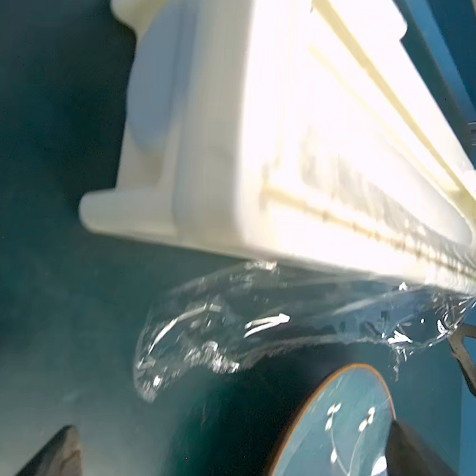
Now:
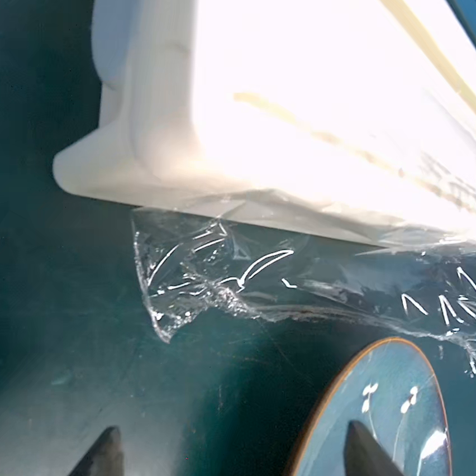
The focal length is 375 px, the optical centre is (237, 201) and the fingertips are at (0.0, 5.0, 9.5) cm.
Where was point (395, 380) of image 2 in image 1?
[356, 401]
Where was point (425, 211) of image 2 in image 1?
[391, 265]
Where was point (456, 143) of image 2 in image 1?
[422, 197]
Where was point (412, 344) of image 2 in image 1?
[373, 370]
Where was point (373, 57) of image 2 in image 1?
[361, 132]
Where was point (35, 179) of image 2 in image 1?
[62, 215]
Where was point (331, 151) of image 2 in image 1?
[327, 228]
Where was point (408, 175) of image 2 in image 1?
[382, 237]
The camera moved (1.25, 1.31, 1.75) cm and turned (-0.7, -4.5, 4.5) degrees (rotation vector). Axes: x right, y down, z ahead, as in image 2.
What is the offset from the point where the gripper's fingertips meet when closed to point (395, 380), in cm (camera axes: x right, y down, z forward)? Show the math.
Match in image 1: (356, 401)
Lens distortion: small, but non-square pixels can throw off triangulation
Depth by eye ≈ 23.2 cm
Right of the camera ≈ 9.8 cm
Down from the camera ≈ 10.3 cm
Offset = (right, down, depth) − fingertips = (9.8, 10.3, 23.2) − (0.0, 5.0, 9.5) = (9.8, 5.3, 13.7) cm
Between the fingers? no
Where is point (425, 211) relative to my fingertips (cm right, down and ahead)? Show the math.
Match in image 1: (391, 265)
Lens distortion: small, but non-square pixels can throw off triangulation
Depth by eye ≈ 12.6 cm
Right of the camera = (x − centre x) × depth / focal length = (425 − 237) × 12.6 / 375 = 6.3 cm
Down from the camera = (y − centre y) × depth / focal length = (211 − 201) × 12.6 / 375 = 0.3 cm
Offset = (right, down, depth) − fingertips = (6.3, 0.3, 12.6) − (0.0, 5.0, 9.5) = (6.3, -4.7, 3.1) cm
Between the fingers? no
